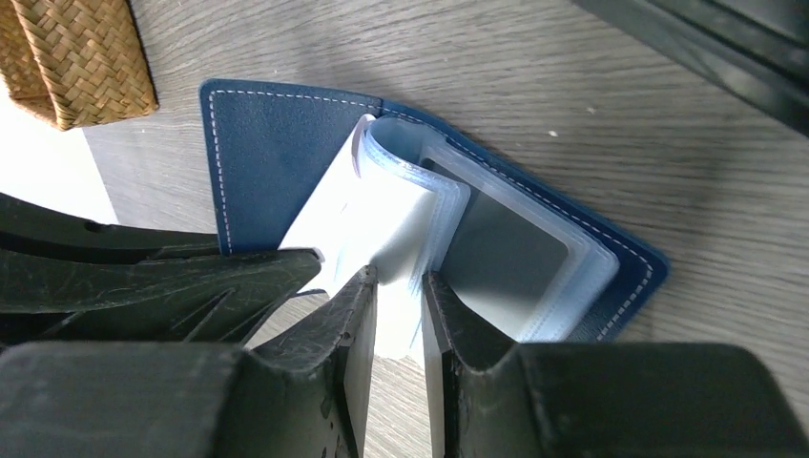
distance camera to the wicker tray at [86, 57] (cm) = 26.8
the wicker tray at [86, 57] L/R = left
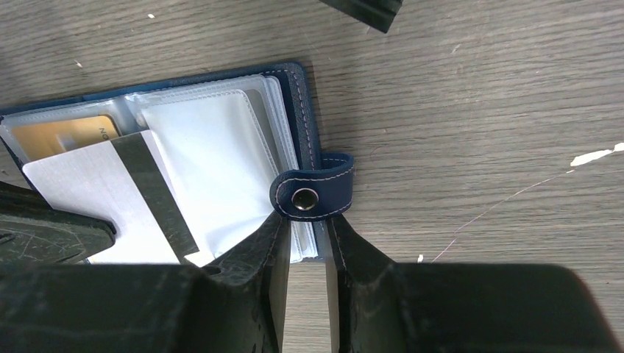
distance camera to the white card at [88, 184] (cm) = 14.3
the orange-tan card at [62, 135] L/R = left
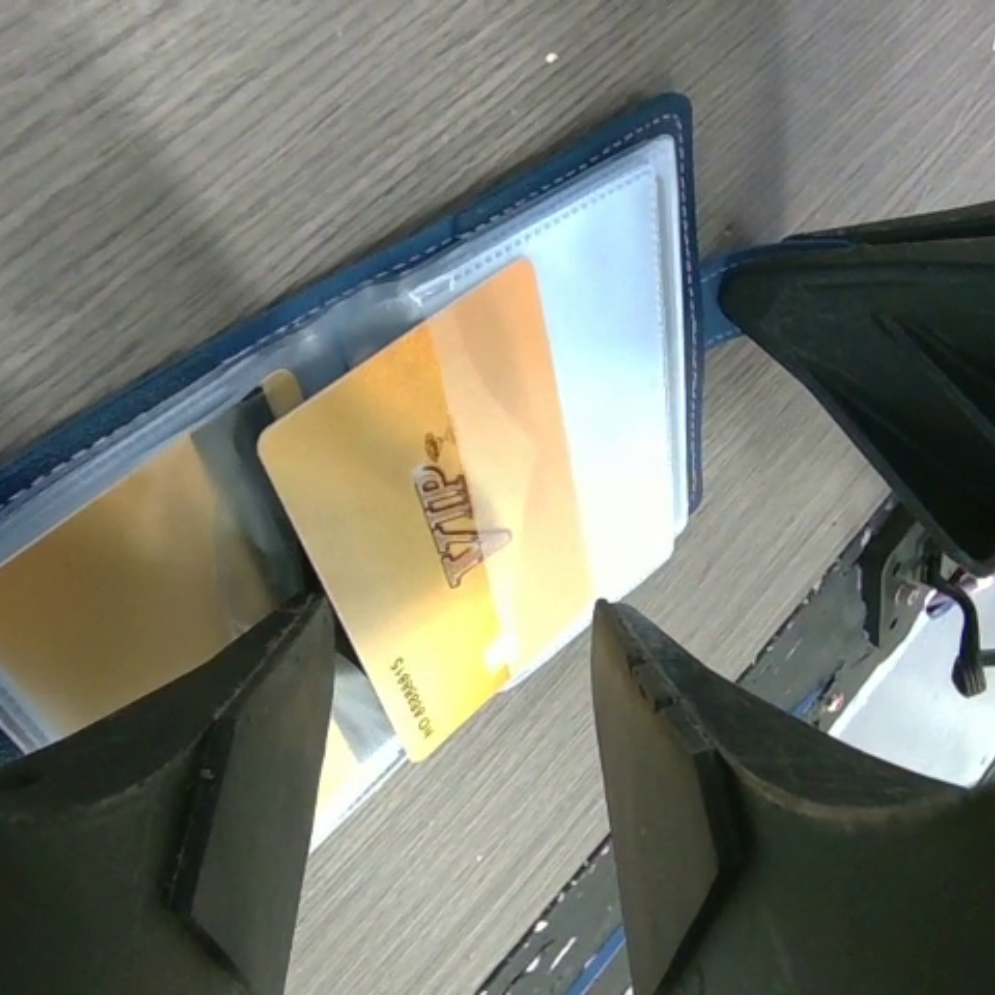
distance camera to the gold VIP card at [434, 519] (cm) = 15.4
